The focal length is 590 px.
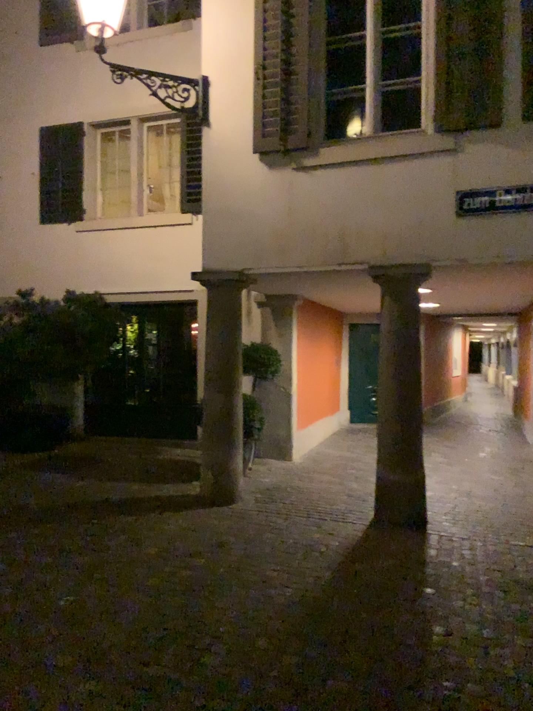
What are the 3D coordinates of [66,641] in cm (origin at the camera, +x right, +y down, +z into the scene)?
(-101, 149, 297)

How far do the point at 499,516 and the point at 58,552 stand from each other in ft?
11.5

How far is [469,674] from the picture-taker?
2.78 metres

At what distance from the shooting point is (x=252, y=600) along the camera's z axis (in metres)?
3.48

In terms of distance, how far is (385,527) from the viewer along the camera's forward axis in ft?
15.5

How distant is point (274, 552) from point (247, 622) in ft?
3.33

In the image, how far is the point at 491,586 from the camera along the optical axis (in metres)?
3.73

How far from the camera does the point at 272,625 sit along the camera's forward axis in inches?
125

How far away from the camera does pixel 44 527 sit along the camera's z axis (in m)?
4.55

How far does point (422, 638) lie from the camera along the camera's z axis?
121 inches

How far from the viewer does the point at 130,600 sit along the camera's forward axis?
3.44 m

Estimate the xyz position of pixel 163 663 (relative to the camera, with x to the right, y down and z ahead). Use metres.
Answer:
(-0.48, 1.51, 2.80)

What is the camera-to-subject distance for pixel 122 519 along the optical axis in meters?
4.87

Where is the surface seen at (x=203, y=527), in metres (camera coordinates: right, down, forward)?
(-0.51, 1.45, 4.74)
